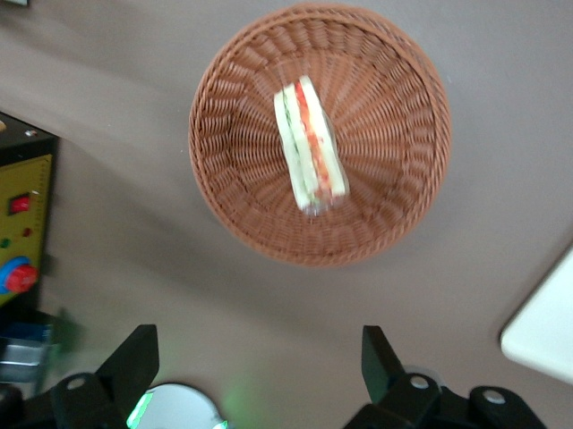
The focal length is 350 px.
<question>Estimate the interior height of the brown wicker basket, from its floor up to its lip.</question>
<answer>~4.1 cm</answer>
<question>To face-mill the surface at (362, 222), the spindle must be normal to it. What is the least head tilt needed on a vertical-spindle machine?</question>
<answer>~47°</answer>
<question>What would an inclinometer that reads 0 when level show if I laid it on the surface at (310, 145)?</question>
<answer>~40°</answer>
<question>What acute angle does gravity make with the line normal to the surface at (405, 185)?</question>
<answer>~55°</answer>
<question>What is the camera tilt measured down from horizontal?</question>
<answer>~67°</answer>
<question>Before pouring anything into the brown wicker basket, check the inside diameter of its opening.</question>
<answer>~27.5 cm</answer>
